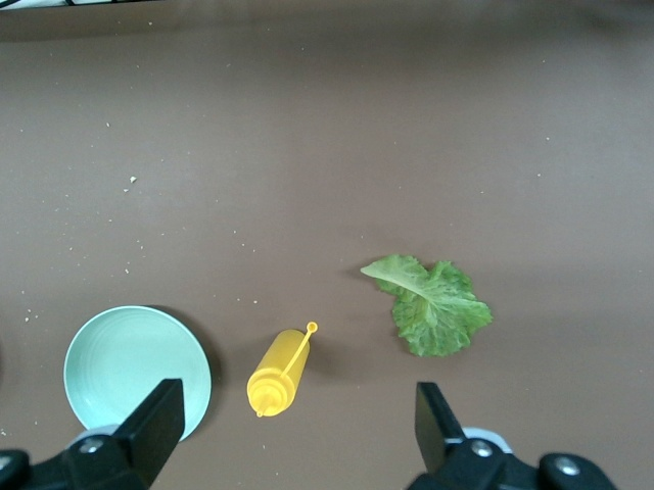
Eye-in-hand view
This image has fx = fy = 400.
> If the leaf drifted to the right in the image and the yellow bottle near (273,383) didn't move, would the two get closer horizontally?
no
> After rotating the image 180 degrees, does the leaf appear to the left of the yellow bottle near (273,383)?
yes
